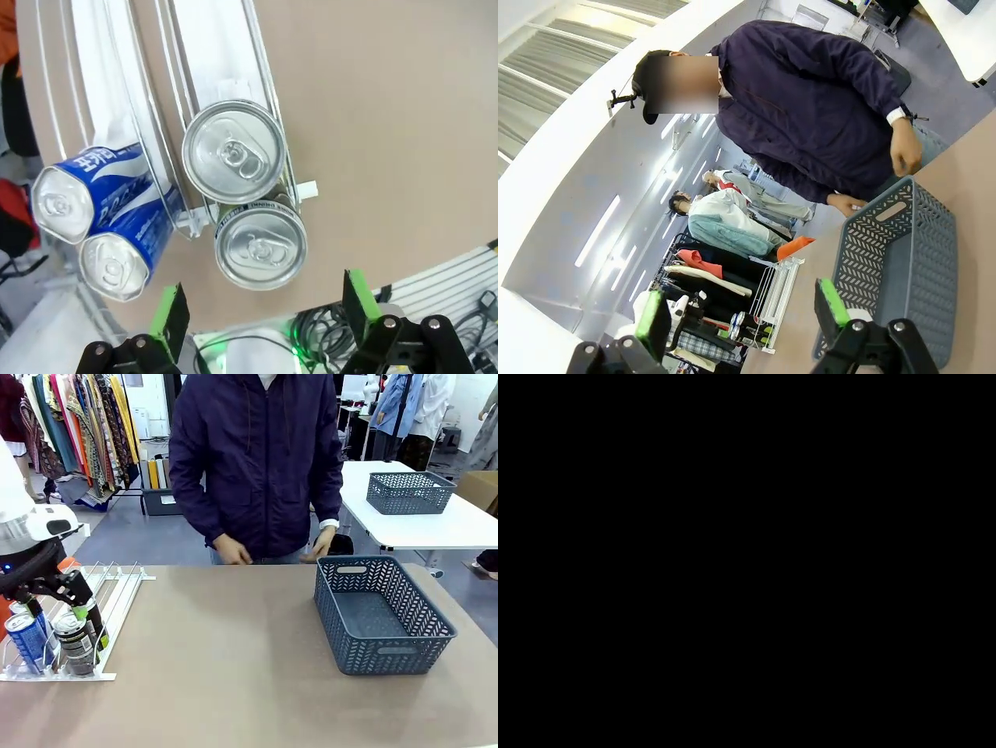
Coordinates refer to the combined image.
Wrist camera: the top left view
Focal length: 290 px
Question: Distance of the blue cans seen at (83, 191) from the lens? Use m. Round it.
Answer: Depth: 0.16 m.

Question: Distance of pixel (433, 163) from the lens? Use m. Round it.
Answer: Depth: 0.30 m.

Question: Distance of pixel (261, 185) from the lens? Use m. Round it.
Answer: Depth: 0.15 m.

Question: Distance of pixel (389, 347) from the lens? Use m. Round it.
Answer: Depth: 0.08 m.

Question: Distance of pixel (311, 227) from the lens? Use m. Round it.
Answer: Depth: 0.32 m.

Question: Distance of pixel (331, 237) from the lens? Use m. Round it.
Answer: Depth: 0.33 m.

